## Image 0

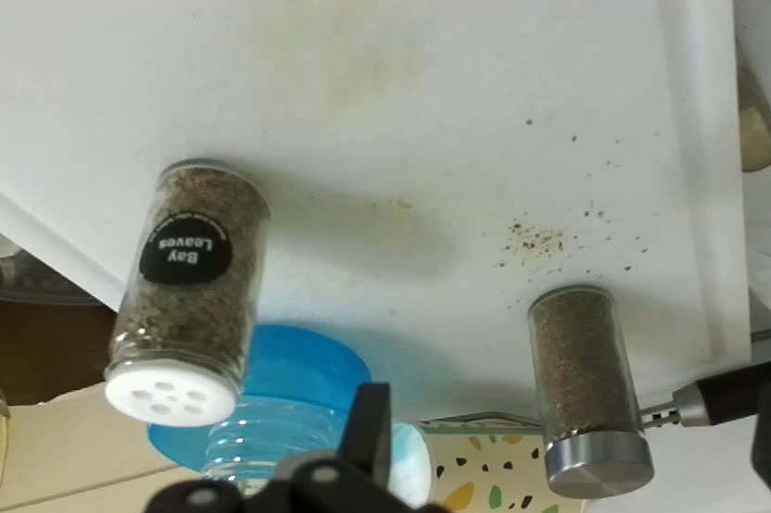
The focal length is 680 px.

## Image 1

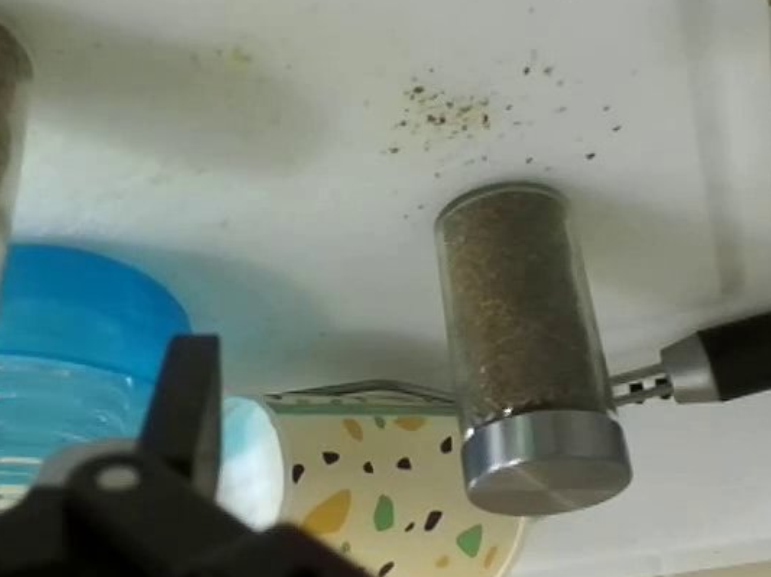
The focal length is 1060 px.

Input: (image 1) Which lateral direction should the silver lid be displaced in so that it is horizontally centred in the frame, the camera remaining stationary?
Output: Left.
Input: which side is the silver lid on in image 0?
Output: Right.
